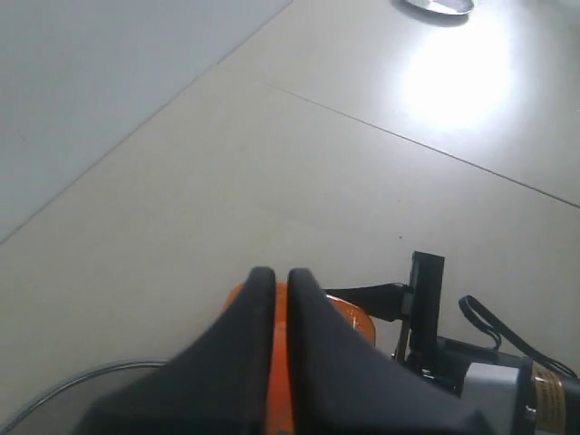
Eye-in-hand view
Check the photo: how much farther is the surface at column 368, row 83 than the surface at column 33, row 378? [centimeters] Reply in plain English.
Relative to the camera, the surface at column 368, row 83 is deeper than the surface at column 33, row 378 by 40.0 cm.
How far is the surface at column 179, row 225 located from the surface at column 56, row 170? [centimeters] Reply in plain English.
The straight-line distance between the surface at column 179, row 225 and the surface at column 56, row 170 is 15.3 cm.
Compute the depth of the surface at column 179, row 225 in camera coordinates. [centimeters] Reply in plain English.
The z-distance from the camera to the surface at column 179, row 225 is 52.9 cm.
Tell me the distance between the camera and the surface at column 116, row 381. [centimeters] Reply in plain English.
In this image, the depth of the surface at column 116, row 381 is roughly 33.5 cm.
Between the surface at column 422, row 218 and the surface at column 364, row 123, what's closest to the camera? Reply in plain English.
Of the surface at column 364, row 123 and the surface at column 422, row 218, the one nearer the lens is the surface at column 422, row 218.
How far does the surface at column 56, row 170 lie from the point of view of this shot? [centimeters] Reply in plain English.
Seen from the camera, the surface at column 56, row 170 lies at a depth of 52.0 cm.
